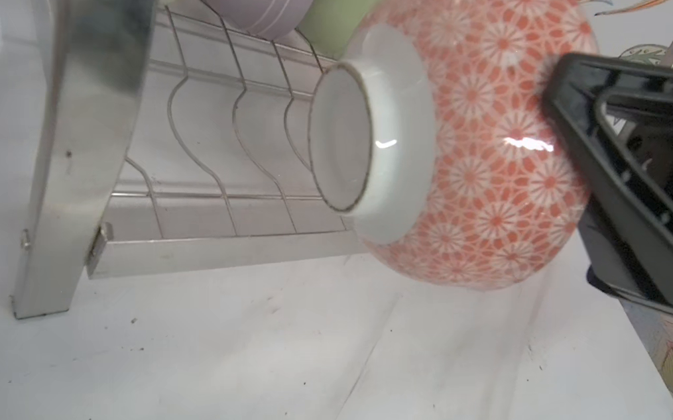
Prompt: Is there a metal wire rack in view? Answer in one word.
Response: Yes

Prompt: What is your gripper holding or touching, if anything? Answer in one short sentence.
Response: The gripper is holding a bowl with a flower-like pattern.

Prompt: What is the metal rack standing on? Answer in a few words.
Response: A white surface

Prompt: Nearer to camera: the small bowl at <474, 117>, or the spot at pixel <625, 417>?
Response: The small bowl at <474, 117>

